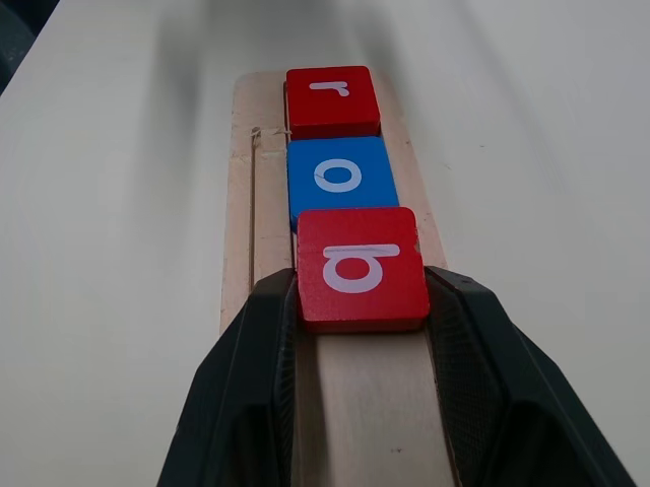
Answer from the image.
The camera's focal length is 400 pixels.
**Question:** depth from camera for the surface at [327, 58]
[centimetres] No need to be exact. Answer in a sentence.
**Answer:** The camera is separated from the surface at [327, 58] by 19 centimetres.

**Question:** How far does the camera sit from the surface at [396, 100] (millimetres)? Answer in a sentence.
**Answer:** The z-distance from the camera to the surface at [396, 100] is 164 millimetres.

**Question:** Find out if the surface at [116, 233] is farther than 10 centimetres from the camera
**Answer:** yes

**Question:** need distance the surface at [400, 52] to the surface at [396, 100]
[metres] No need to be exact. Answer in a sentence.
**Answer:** The vector from the surface at [400, 52] to the surface at [396, 100] has a length of 0.04 metres.

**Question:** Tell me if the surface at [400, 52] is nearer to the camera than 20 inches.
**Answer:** yes

